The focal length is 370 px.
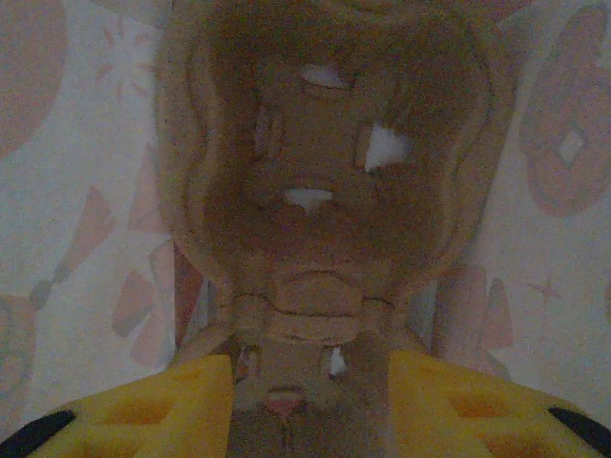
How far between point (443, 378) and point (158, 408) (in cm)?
5.6

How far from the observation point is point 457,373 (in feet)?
0.25

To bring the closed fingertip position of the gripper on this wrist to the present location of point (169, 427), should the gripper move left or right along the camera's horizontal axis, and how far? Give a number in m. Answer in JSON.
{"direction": "left", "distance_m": 0.023}

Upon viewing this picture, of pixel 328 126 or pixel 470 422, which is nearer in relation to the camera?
pixel 470 422

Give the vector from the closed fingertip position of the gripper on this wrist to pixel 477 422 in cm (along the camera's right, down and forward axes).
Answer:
(2.7, -0.4, -3.4)

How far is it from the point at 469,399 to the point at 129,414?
0.07m

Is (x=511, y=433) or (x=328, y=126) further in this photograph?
(x=328, y=126)

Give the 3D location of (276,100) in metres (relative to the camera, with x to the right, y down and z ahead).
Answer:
(-0.009, -0.038, 0.109)

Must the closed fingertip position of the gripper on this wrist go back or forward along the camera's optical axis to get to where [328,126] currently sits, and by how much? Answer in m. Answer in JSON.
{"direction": "forward", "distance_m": 0.020}

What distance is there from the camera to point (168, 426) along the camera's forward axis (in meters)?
0.06

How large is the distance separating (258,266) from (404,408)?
5.0cm

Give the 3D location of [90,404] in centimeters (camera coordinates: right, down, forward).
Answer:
(-3.9, 3.2, 6.7)

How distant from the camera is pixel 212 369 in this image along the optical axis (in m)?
0.08

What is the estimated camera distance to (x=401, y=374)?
0.268 ft

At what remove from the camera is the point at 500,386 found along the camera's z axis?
0.07 meters

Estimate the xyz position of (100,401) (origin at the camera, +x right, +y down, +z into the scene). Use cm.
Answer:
(-3.8, 3.1, 6.8)

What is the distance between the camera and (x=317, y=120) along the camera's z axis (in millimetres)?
112

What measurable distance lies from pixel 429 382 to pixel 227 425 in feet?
0.16

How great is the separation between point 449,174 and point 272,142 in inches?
2.33

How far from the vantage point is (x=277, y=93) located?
4.26 inches

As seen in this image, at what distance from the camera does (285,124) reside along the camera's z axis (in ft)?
0.36

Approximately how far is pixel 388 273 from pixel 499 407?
32 mm

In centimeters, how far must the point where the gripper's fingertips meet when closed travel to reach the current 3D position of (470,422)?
4.2

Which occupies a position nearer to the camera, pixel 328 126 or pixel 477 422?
pixel 477 422

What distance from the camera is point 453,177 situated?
0.226ft
